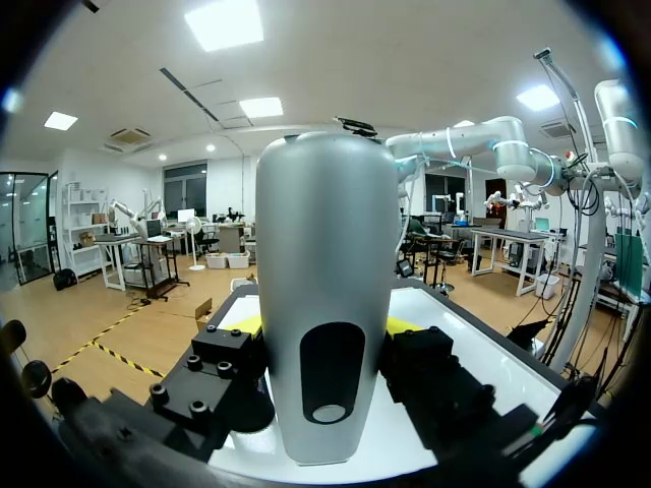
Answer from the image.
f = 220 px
From where the picture was taken, the surface at (x=150, y=161) is about 13 ft away.
The distance from the camera to the surface at (x=257, y=80) comes out to 7 ft.
Looking through the camera, the surface at (x=288, y=81) is about 7 ft away.
The estimated depth of the surface at (x=393, y=118) from the camera is 11 ft.
Of the surface at (x=488, y=244) and the surface at (x=343, y=81), the shallower in depth is the surface at (x=343, y=81).
The camera is separated from the surface at (x=452, y=96) by 7 ft.
Straight-line distance, the surface at (x=150, y=161) to the surface at (x=343, y=81): 16 ft.
